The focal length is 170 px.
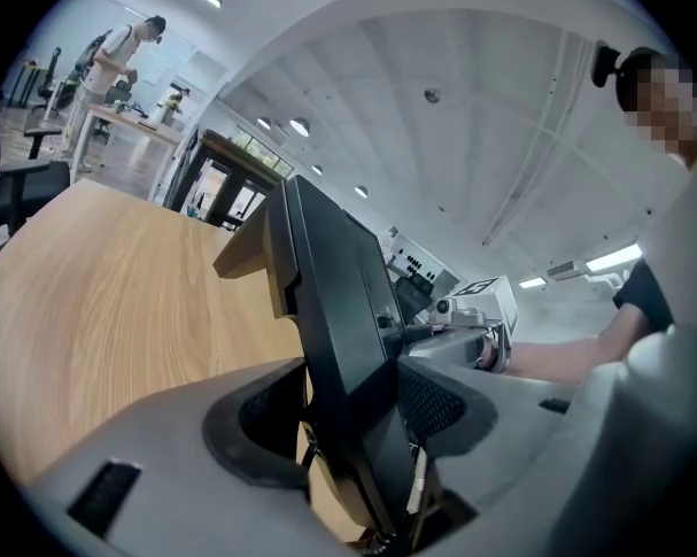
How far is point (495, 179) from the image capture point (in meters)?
2.410

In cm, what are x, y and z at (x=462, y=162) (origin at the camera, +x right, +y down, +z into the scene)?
(228.3, -233.7, 270.5)

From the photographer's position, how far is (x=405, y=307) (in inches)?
85.93

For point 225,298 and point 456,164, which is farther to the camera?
point 456,164

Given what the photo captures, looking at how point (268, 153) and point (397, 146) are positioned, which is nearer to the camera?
point (397, 146)

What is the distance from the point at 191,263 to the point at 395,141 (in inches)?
187.79

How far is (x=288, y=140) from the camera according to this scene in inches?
208.83

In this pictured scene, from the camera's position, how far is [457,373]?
0.237 feet

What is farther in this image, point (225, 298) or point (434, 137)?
point (434, 137)

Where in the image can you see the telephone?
[337,315]

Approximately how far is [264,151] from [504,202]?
7603 mm

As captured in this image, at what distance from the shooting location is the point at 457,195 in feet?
12.259

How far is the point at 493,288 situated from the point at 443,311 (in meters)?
0.064

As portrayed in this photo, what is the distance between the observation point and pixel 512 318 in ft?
0.492

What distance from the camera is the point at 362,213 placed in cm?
664.5

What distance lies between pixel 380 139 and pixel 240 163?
4.676 metres

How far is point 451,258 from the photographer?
5.510 m

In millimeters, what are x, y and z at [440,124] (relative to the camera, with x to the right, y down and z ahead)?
(1634, -2759, 2245)
